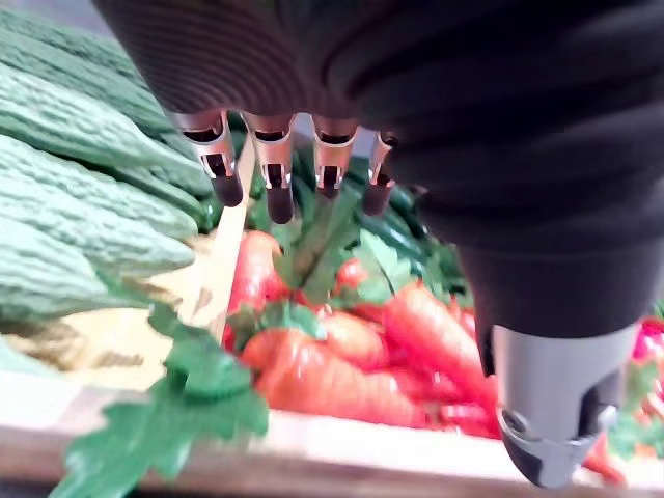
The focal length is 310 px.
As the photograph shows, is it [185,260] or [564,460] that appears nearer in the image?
[564,460]

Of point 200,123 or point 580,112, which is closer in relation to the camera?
point 580,112

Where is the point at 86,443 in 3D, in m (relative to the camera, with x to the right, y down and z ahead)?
(-0.068, 0.050, 0.085)

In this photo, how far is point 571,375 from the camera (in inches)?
2.36

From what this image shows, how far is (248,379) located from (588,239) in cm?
10.3

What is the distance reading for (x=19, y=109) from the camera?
19.4cm

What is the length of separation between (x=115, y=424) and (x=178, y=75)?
9.6 centimetres

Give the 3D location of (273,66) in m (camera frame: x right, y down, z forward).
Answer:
(-0.014, -0.041, 0.067)

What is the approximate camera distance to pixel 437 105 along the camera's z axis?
4.7 centimetres

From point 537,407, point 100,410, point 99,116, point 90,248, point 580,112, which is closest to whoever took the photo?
point 580,112

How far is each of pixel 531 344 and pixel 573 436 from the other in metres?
0.028

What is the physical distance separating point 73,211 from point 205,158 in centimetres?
9.5

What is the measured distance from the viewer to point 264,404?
0.107 m

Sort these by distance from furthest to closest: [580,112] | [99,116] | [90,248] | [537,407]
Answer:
[99,116]
[90,248]
[537,407]
[580,112]

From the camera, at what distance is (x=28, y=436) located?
0.086 meters

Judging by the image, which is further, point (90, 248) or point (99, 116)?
point (99, 116)

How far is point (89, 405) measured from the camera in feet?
0.309

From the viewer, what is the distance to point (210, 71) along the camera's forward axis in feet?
0.237

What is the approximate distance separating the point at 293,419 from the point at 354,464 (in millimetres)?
26

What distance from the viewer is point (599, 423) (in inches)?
2.59

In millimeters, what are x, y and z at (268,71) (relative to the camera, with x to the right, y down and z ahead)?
(-15, -41, 69)

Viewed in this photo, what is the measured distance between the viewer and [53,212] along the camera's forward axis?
15.9 centimetres

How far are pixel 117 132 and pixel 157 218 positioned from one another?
0.065 m
